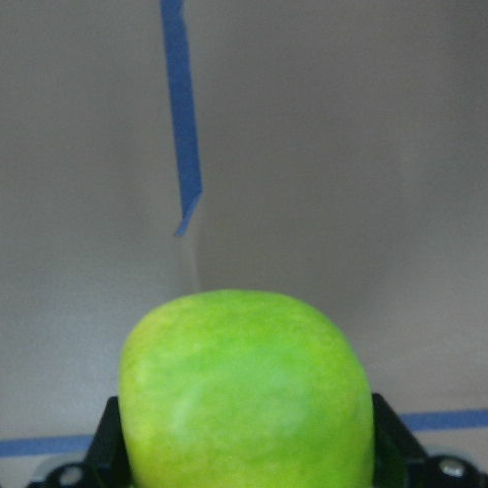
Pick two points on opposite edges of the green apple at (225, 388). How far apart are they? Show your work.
Actual size ≈ 9.6 cm
Edges: (119, 388), (369, 388)
Size in pixels = 369 - 119 = 250 px
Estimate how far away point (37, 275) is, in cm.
25.7
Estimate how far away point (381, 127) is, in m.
0.233
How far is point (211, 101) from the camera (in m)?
0.235
